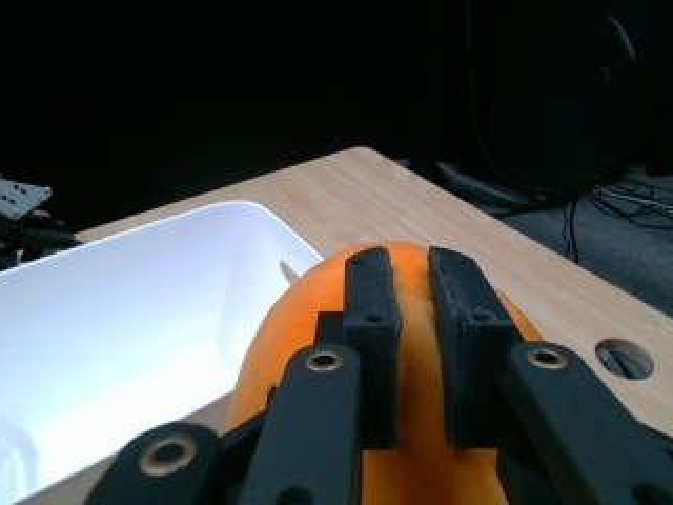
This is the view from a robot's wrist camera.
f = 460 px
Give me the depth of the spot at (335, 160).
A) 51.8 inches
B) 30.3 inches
B)
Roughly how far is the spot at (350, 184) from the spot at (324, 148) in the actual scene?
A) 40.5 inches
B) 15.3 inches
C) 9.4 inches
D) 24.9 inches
A)
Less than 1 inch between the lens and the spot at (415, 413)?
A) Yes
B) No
B)
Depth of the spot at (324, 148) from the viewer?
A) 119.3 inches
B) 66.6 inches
B)
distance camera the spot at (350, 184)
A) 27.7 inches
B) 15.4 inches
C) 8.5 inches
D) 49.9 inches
A)
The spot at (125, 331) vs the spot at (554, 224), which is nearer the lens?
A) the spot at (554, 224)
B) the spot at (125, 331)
B)
